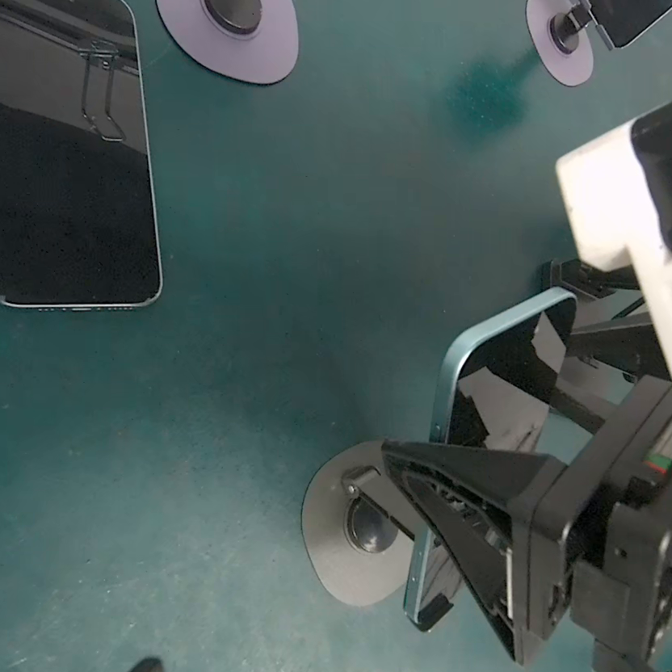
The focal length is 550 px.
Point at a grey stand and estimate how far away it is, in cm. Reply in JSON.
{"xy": [359, 518], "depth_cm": 30.8}
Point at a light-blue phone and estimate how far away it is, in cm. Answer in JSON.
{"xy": [505, 356], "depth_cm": 19.0}
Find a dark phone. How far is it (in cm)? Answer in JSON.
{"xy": [52, 70], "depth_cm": 25.4}
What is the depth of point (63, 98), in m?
0.255
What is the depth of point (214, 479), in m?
0.274
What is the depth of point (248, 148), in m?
0.308
